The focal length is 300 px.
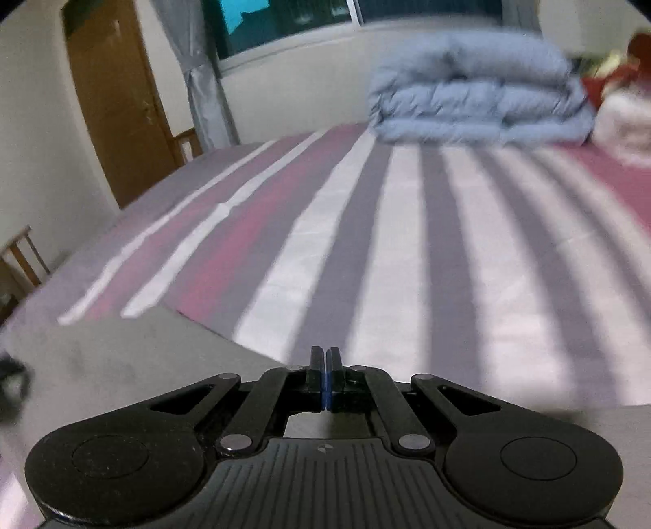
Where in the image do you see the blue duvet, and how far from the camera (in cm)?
(476, 106), 49.8 cm

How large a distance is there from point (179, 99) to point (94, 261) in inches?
58.66

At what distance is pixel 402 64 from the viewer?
0.50 m

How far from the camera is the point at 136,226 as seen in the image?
0.54 m

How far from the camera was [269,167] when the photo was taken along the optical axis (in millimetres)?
619

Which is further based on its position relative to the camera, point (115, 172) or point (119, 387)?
point (115, 172)

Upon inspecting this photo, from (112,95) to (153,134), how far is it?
51.1 centimetres

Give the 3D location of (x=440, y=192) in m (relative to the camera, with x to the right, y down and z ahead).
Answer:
(0.139, -0.109, 0.343)

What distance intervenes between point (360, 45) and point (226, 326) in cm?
151.4

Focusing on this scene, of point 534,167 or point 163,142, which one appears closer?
point 534,167

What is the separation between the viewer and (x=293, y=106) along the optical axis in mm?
1390

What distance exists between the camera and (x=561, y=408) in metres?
0.12

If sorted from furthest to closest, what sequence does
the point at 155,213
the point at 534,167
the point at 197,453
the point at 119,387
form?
1. the point at 155,213
2. the point at 534,167
3. the point at 119,387
4. the point at 197,453

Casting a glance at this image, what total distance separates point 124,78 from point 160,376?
2168 mm

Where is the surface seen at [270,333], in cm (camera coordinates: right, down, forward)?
(-4.0, 3.7, 21.2)

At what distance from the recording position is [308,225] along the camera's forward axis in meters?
0.34

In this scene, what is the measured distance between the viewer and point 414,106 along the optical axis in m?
0.54

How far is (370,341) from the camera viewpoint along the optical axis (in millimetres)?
189
